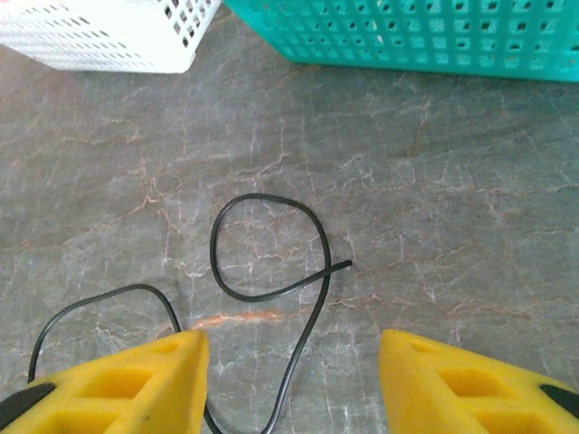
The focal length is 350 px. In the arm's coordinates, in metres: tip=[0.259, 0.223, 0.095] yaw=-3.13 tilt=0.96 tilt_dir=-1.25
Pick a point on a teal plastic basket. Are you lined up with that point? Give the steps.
Teal plastic basket: at (499, 38)
Spot straight below the gripper: (363, 361)
Offset right in the picture ≈ 0.080 m
Offset up in the picture ≈ 0.128 m
Picture right, in the arm's axes = (cos(yaw), sin(yaw)) = (cos(-3.13), sin(-3.13)) = (-1.000, -0.012)
Picture up, in the arm's axes = (-sin(yaw), cos(yaw)) = (0.012, -1.000)
Move = offset right * picture right + offset up * picture up = 0.080 * (-1.000, -0.012) + 0.128 * (0.012, -1.000) = (-0.078, -0.129) m
Goal = tip + move = (0.259, 0.223) + (-0.078, -0.129) = (0.181, 0.094) m
Length of the move = sqrt((-0.078)^2 + (-0.129)^2) = 0.151 m
Lined up (within 0.02 m)? 0.151 >= 0.02, so no
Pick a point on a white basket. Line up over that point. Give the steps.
White basket: at (87, 35)
Spot straight below the gripper: (363, 361)
Offset right in the picture ≈ -0.164 m
Offset up in the picture ≈ 0.212 m
Picture right, in the arm's axes = (cos(yaw), sin(yaw)) = (cos(-3.13), sin(-3.13)) = (-1.000, -0.012)
Picture up, in the arm's axes = (-sin(yaw), cos(yaw)) = (0.012, -1.000)
Move = offset right * picture right + offset up * picture up = -0.164 * (-1.000, -0.012) + 0.212 * (0.012, -1.000) = (0.167, -0.210) m
Goal = tip + move = (0.259, 0.223) + (0.167, -0.210) = (0.426, 0.013) m
Length of the move = sqrt(0.167^2 + (-0.210)^2) = 0.268 m
Lined up to begin with (within 0.02 m)? 0.268 >= 0.02, so no
